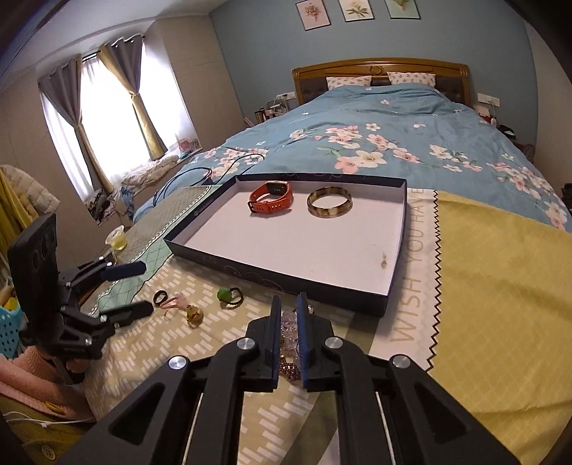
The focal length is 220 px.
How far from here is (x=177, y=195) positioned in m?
0.51

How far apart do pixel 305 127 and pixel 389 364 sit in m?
0.97

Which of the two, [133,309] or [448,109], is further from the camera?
[448,109]

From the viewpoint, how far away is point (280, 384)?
143 mm

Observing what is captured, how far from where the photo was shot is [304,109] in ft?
4.70

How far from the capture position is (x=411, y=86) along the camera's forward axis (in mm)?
1189

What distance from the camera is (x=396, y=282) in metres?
0.18

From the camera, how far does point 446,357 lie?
0.388ft

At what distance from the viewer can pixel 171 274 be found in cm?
27.1

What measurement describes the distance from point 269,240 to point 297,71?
2451 mm

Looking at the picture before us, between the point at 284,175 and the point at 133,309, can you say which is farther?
the point at 284,175

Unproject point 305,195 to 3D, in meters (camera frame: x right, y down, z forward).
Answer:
(0.027, -0.080, 0.329)

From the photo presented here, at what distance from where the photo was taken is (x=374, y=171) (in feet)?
1.55

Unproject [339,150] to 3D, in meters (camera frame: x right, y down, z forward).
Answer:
(0.146, -0.275, 0.564)

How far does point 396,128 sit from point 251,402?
1.00 metres

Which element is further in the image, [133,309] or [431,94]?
[431,94]

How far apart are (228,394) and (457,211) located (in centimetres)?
30.1
